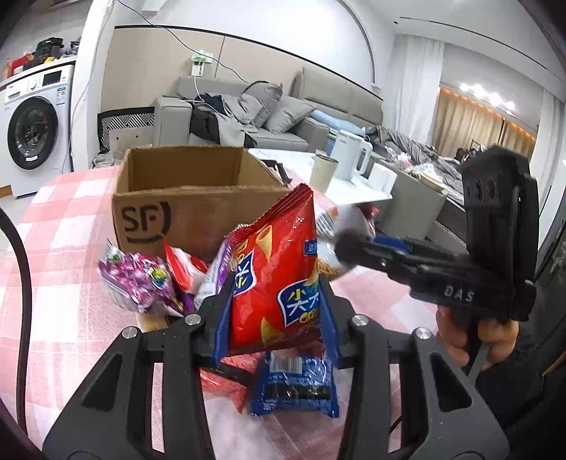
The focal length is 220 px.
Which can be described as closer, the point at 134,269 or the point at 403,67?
the point at 134,269

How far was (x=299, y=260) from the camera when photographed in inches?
4.08

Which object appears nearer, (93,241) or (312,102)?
(93,241)

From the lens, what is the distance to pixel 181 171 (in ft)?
1.190

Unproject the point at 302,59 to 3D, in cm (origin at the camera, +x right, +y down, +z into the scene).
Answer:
(35.3, -224.6, 237.8)

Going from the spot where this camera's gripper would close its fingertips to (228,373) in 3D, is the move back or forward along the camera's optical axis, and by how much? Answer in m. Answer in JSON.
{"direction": "forward", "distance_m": 0.037}

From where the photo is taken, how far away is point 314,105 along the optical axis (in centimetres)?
213.0

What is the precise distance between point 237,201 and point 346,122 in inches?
112.50

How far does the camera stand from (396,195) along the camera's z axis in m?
1.229

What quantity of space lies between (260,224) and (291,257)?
29 millimetres

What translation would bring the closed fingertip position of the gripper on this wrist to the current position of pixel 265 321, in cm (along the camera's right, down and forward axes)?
(-0.5, 1.4, -3.3)

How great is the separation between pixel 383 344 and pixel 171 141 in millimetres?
1610

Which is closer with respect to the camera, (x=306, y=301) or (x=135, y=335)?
(x=135, y=335)

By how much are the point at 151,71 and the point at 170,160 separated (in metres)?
2.184

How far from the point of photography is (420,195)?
114.6 centimetres

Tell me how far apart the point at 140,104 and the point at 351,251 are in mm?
2484

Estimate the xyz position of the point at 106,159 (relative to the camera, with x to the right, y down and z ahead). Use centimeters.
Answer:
(-159.7, -58.5, 150.8)

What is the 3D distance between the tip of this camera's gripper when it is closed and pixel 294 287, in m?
0.031

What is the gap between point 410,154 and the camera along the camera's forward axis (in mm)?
2204

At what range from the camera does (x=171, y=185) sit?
1.204 feet

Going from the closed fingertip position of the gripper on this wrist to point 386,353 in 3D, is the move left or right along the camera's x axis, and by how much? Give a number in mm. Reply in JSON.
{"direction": "right", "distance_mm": 39}

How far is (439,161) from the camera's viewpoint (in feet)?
6.669

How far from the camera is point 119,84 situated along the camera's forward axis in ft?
4.693

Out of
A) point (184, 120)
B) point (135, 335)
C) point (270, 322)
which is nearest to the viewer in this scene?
point (135, 335)

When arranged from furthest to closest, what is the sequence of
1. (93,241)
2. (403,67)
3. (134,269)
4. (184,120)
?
(403,67), (184,120), (93,241), (134,269)

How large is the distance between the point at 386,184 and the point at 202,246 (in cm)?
124.3

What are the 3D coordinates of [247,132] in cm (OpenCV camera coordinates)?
(-24.4, -74.3, 169.0)
